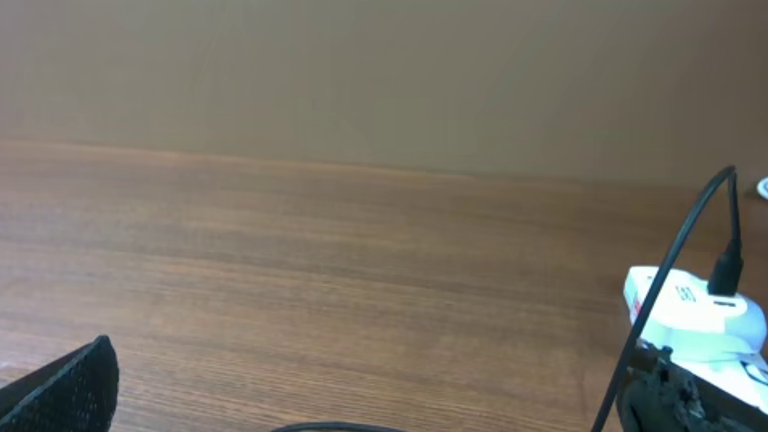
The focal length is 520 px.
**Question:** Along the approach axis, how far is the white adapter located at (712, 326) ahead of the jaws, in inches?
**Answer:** 6.7 in

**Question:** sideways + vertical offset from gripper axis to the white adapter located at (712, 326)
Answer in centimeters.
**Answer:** 20.1 cm to the right / 13.4 cm down

